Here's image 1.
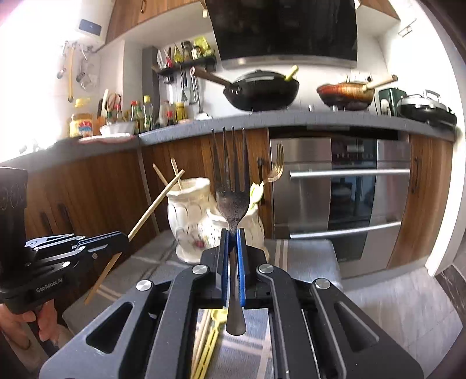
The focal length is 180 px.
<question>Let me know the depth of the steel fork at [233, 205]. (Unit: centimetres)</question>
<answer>14.1 centimeters</answer>
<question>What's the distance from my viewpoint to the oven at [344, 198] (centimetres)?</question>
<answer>53.1 centimeters</answer>
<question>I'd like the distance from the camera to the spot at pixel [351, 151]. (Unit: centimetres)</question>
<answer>48.0 centimeters</answer>
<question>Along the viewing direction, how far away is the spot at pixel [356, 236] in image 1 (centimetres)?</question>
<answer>55.6 centimeters</answer>
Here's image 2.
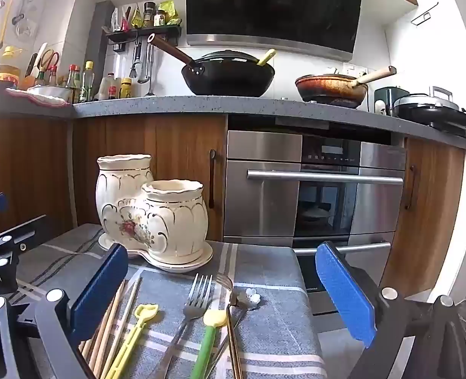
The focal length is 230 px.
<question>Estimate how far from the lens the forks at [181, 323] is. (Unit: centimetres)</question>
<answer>20.3 centimeters</answer>
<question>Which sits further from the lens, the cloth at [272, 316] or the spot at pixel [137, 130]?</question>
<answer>The spot at pixel [137, 130]</answer>
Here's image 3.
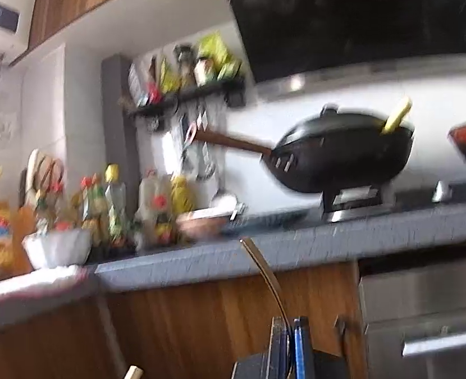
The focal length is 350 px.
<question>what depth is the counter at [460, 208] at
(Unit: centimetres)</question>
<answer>39.8 centimeters</answer>
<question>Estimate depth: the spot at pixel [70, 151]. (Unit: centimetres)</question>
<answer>103.2 centimeters</answer>
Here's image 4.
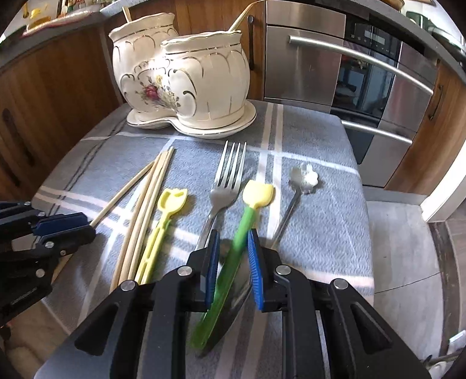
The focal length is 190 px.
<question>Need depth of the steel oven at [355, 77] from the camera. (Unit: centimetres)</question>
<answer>35.7 centimeters</answer>
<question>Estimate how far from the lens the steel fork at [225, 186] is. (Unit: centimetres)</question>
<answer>16.2 centimeters</answer>
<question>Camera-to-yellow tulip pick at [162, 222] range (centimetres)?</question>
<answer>13.4 centimeters</answer>
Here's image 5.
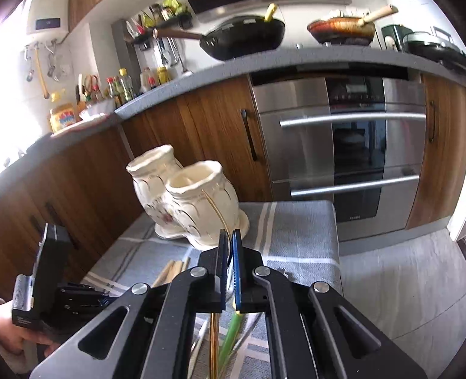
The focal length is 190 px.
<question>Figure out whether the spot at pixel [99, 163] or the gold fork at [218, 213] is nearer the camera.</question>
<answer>The gold fork at [218, 213]</answer>
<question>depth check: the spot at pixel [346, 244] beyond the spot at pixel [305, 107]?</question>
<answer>Yes</answer>
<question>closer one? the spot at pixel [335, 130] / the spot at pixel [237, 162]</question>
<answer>The spot at pixel [335, 130]</answer>
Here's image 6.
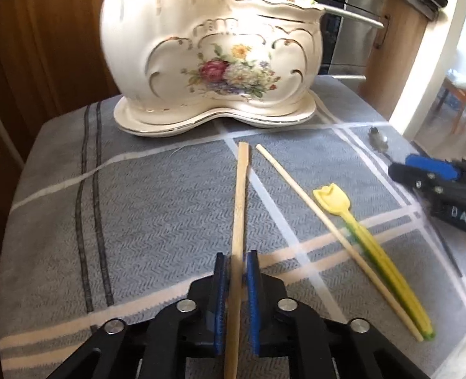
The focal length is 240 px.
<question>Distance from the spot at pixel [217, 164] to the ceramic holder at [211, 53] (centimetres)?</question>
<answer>8.3 centimeters</answer>
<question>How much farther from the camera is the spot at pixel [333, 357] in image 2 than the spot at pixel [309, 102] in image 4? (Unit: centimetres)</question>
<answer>15.2 centimeters</answer>
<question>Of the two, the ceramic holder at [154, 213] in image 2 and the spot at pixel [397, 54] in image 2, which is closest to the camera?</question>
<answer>The ceramic holder at [154, 213] in image 2</answer>
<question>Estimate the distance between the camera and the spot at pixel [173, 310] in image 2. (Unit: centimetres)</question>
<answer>22.2 centimeters</answer>
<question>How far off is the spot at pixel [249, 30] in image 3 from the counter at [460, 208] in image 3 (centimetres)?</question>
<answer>79.3 centimeters</answer>
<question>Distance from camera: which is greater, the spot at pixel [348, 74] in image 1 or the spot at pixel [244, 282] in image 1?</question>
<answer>The spot at pixel [348, 74] in image 1</answer>
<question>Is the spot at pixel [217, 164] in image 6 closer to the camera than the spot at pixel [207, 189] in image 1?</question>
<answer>Yes</answer>
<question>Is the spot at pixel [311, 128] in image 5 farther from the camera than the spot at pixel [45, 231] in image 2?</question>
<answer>Yes</answer>
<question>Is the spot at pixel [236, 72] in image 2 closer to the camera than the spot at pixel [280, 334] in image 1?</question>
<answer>No</answer>
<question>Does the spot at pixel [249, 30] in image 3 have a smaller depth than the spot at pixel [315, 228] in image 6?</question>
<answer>No</answer>
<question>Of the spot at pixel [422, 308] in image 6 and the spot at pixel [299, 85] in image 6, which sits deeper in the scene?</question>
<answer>The spot at pixel [299, 85] in image 6</answer>
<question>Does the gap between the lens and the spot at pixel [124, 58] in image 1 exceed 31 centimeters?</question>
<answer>Yes</answer>
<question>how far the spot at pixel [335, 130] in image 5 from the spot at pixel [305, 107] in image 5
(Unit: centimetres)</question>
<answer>11.1 centimeters</answer>
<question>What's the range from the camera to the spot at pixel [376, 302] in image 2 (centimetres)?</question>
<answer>6.5 centimeters</answer>
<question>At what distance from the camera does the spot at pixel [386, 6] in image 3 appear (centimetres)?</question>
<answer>83.6 centimeters</answer>
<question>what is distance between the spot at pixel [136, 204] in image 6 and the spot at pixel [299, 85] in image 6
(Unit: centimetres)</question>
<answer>14.7 centimeters</answer>
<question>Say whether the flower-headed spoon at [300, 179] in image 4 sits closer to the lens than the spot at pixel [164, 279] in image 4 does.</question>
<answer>No</answer>
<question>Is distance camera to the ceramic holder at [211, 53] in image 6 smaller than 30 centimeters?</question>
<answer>Yes</answer>
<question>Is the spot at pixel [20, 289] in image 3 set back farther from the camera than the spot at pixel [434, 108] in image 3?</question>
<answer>No</answer>
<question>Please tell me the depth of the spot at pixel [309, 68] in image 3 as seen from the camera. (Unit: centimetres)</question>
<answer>99.5 centimeters</answer>
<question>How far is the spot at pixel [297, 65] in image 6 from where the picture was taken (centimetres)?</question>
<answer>14.6 centimeters</answer>
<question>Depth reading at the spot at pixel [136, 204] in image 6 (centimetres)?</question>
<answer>15.1 centimeters</answer>
